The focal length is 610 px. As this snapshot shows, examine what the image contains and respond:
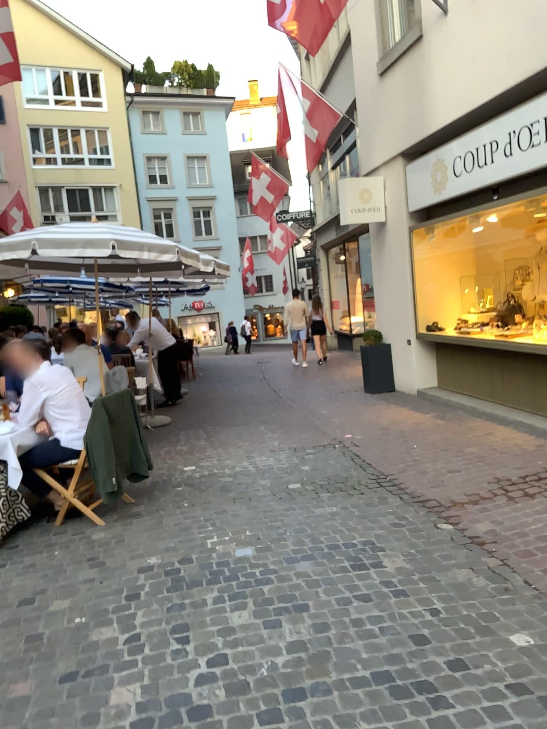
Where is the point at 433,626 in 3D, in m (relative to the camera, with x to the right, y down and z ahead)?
(0.69, 1.16, 2.62)

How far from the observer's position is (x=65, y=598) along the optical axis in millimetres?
3158

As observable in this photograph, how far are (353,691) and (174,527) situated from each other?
80.0 inches

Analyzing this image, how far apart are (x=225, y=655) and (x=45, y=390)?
2.51m

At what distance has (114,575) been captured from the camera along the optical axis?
11.0ft

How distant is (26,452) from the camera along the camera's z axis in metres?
4.20

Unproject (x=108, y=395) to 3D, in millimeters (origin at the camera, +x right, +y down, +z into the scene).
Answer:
(-1178, 283, 4375)

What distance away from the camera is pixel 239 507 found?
4309 millimetres

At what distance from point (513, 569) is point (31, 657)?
236 centimetres

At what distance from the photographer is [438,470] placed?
479 cm

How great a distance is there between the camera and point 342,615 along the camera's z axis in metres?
2.75

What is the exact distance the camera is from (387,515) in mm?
4004

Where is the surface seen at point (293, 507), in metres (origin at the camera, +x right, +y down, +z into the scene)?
(0.15, 1.05, 4.25)

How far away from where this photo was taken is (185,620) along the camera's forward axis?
2783mm

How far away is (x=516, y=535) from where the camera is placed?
3547 mm

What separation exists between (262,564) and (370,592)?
0.65m

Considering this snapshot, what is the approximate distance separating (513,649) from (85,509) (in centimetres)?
279
